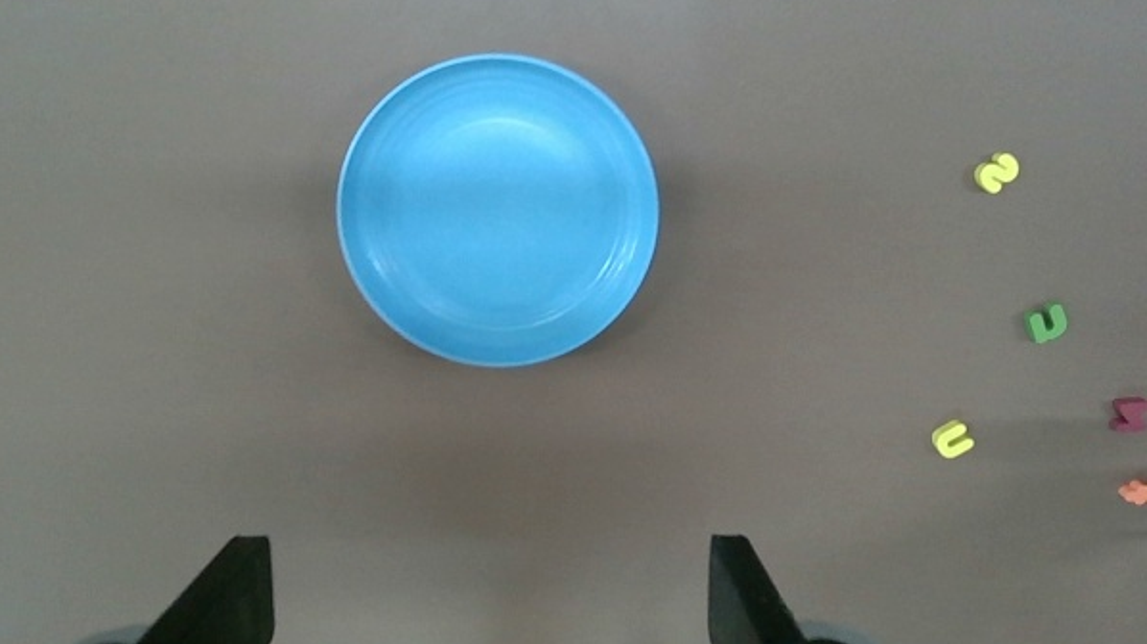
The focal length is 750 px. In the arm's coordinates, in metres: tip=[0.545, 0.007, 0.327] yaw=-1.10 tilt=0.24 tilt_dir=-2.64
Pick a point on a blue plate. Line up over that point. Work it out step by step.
Blue plate: at (497, 190)
Going straight down, the gripper lands at: (518, 202)
Offset right in the picture ≈ -0.013 m
Offset up in the picture ≈ 0.008 m
Picture right, in the arm's axes = (cos(yaw), sin(yaw)) = (cos(-1.10), sin(-1.10)) = (0.454, -0.891)
Picture up, in the arm's axes = (-sin(yaw), cos(yaw)) = (0.891, 0.454)
Move = offset right × picture right + offset up × picture up = -0.013 × (0.454, -0.891) + 0.008 × (0.891, 0.454) = (0.001, 0.015) m
New position = tip + move = (0.545, 0.007) + (0.001, 0.015) = (0.546, 0.022) m
Length of the move = √(0.001² + 0.015²) = 0.015 m
Lined up to begin with (within 0.02 m)? 0.015 < 0.02, so yes
